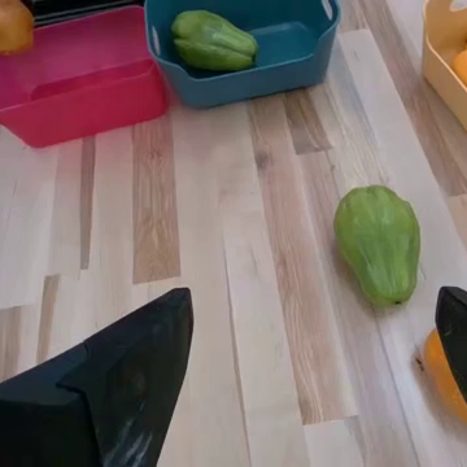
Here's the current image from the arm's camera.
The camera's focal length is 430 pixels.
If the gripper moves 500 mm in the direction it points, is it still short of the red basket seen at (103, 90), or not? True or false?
false

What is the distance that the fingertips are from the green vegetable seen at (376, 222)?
About 0.249 m from the green vegetable seen at (376, 222).

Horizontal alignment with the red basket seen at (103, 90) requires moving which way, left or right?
Hmm, left.

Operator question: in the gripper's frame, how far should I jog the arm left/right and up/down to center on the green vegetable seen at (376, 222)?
The alignment correction needed for the green vegetable seen at (376, 222) in the gripper frame is 0.070 m to the right and 0.053 m down.

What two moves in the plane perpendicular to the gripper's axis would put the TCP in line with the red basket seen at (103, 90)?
The in-plane displacement from the gripper axis to the red basket seen at (103, 90) amounts to 0.192 m to the left and 0.046 m up.

